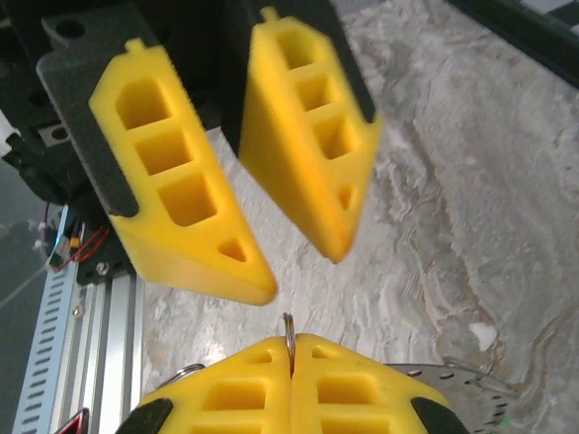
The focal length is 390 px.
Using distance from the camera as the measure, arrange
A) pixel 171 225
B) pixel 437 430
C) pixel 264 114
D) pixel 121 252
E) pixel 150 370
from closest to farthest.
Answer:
pixel 437 430
pixel 171 225
pixel 264 114
pixel 150 370
pixel 121 252

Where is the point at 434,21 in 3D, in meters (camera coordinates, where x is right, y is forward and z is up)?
(0.208, 0.546, 0.281)

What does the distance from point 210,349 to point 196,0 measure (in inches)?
12.13

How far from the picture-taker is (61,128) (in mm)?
127

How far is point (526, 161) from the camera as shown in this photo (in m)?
0.38

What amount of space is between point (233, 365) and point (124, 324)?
35.9cm

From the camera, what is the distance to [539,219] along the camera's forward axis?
0.34 meters

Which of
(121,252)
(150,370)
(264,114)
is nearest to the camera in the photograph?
(264,114)

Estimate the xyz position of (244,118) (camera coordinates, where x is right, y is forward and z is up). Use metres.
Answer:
(-0.015, 0.124, 0.032)

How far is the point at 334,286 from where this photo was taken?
1.163 feet

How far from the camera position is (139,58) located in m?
0.08

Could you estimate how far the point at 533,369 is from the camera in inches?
10.96

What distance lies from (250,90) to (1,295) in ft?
1.64

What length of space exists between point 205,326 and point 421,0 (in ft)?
1.85

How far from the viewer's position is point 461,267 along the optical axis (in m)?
0.33

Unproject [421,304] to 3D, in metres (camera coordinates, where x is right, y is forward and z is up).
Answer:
(0.111, 0.325, -0.074)

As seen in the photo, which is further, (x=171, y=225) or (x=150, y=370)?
(x=150, y=370)

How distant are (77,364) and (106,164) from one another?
0.38 m

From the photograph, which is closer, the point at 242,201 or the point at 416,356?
the point at 416,356

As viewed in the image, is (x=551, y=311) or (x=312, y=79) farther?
(x=551, y=311)

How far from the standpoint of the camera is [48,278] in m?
0.45

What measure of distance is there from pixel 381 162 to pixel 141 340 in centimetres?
30.7

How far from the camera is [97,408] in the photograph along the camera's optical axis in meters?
0.34
